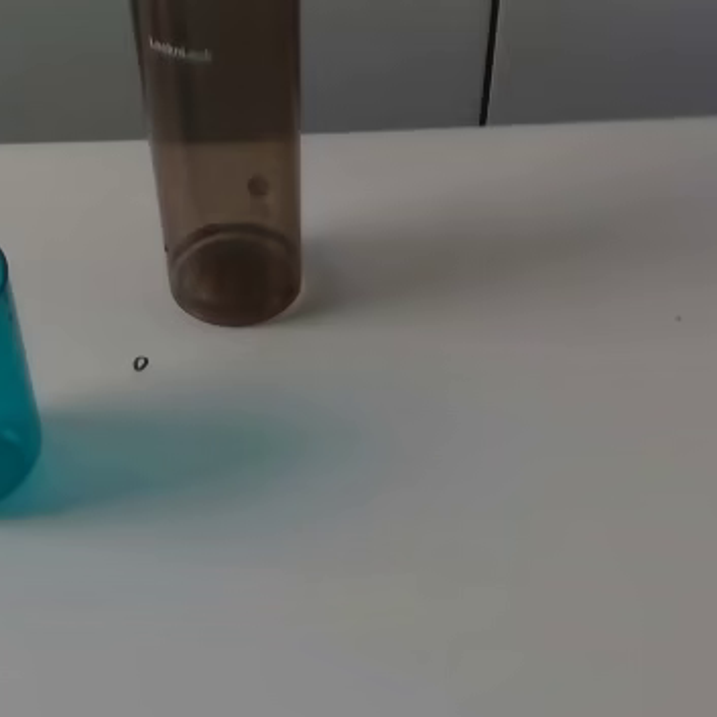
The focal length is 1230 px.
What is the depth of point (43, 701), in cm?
43.6
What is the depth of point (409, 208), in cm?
63.1
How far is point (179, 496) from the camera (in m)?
0.501
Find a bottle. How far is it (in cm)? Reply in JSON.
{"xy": [218, 59], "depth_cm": 47.0}
